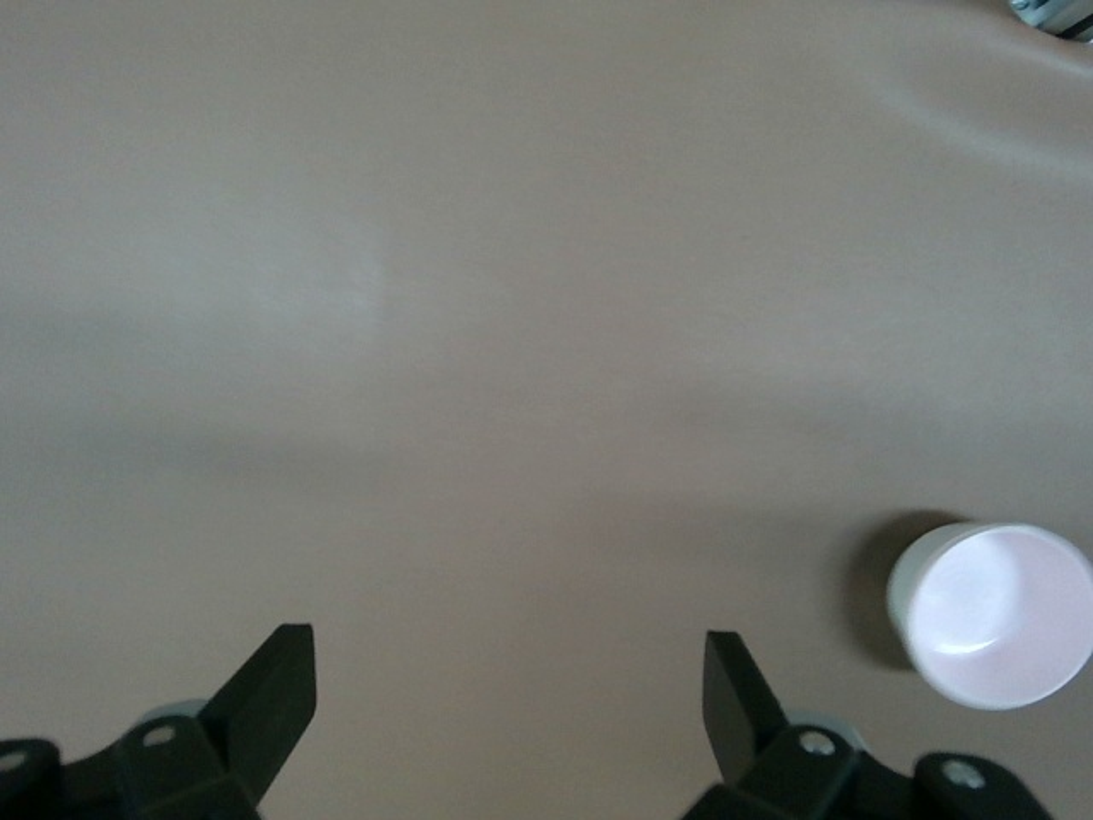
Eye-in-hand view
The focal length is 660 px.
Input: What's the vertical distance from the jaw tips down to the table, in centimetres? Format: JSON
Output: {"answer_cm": 29.5}
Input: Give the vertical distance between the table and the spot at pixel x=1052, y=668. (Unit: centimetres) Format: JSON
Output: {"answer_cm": 3.8}
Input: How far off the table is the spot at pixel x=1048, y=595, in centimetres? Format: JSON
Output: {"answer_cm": 2.5}
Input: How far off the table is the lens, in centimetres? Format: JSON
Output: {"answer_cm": 45.3}
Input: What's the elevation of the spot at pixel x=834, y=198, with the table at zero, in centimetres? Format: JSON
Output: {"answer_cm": 0.0}
